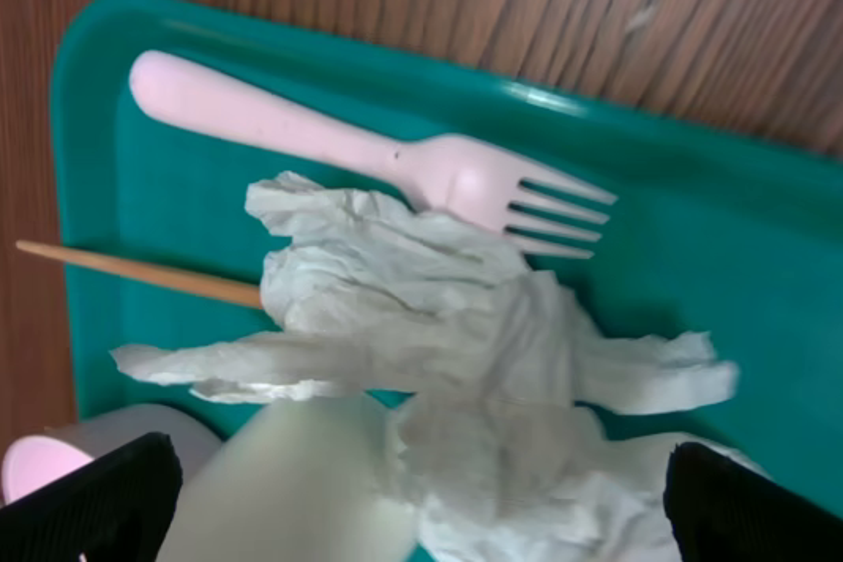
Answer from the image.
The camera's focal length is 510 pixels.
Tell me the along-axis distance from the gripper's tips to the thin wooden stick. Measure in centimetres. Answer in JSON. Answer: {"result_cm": 9.1}
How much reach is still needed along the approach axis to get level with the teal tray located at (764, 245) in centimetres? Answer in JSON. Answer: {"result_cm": 3.9}
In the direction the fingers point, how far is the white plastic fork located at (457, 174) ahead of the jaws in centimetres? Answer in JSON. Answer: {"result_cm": 5.7}
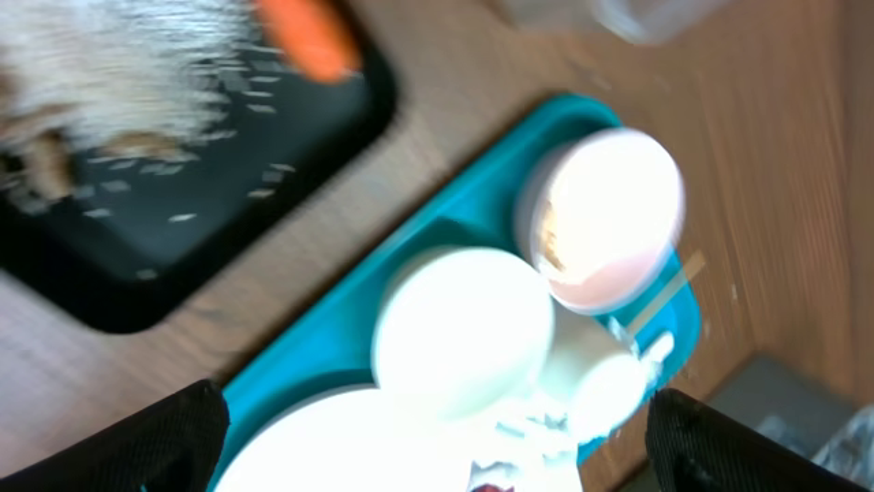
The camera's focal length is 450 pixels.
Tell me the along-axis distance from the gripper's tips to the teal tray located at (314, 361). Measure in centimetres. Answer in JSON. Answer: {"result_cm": 15.6}
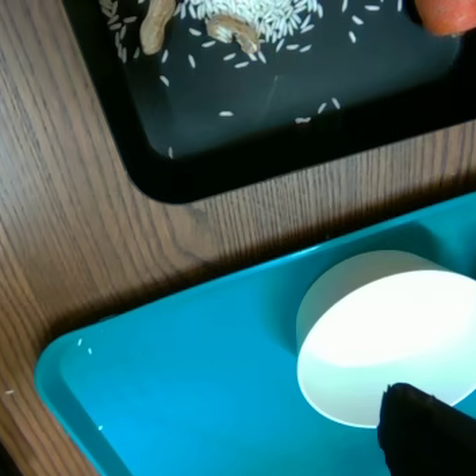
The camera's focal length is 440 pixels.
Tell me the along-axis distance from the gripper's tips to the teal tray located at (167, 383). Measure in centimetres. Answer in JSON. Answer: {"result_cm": 17.8}
